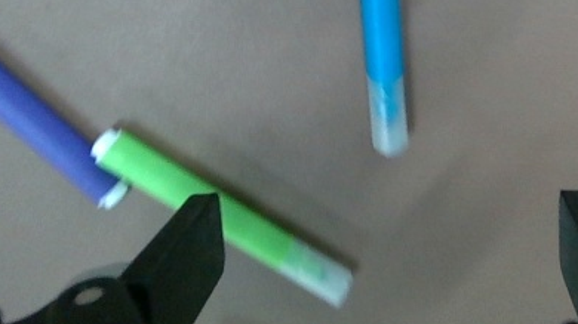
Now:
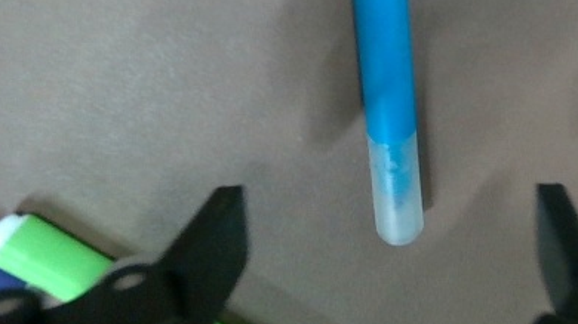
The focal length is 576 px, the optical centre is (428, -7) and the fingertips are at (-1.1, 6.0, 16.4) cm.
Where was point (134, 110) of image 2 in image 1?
[198, 57]
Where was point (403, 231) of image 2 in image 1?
[393, 145]
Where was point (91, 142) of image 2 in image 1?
[166, 81]
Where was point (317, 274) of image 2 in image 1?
[329, 178]
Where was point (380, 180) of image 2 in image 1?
[376, 108]
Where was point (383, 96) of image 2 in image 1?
[379, 49]
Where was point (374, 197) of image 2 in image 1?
[371, 120]
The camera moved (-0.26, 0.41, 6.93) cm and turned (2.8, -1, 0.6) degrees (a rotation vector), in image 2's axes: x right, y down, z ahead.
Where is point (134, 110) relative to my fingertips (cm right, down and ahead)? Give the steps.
Match in image 1: (198, 57)
Lens distortion: small
Without the rotation = (198, 57) rotated by (-2.8, 1, -0.6) degrees = (209, 88)
Parallax in x = 209 − 134 = 75 px
Pixels from centre = 209 − 428 = -219 px
Depth = (focal length × move right − pixels from centre × move ahead) ÷ parallax = (576 × (-0.26) − (-219) × 6.93) ÷ 75 = (-149.76 − (-1517.67)) ÷ 75 = 1367.91 ÷ 75 = 18.2 cm
Right of the camera ≈ -9.4 cm
Down from the camera ≈ 3.8 cm
From the fingertips = (right, down, depth) − fingertips = (-9.4, 3.8, 18.2) − (-1.1, 6.0, 16.4) = (-8.3, -2.2, 1.8) cm
Between the fingers? no
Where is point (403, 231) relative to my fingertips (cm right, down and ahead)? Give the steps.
Match in image 1: (393, 145)
Lens distortion: small
Without the rotation = (393, 145) rotated by (-2.8, 1, -0.6) degrees = (404, 176)
Parallax in y = 176 − 231 = -55 px
Pixels from centre = 176 − (-7) = 183 px
Depth = (focal length × move down − pixels from centre × move ahead) ÷ parallax = (576 × 0.41 − 183 × 6.93) ÷ (-55) = (236.16 − 1268.19) ÷ (-55) = -1032.03 ÷ (-55) = 18.8 cm
Right of the camera = (x − centre x) × depth ÷ focal length = (403 − 428) × 18.8 ÷ 576 = -0.8 cm
Down from the camera = (y − centre y) × depth ÷ focal length = (231 − (-7)) × 18.8 ÷ 576 = 7.8 cm
From the fingertips = (right, down, depth) − fingertips = (-0.8, 7.8, 18.8) − (-1.1, 6.0, 16.4) = (0.3, 1.8, 2.4) cm
Between the fingers? no
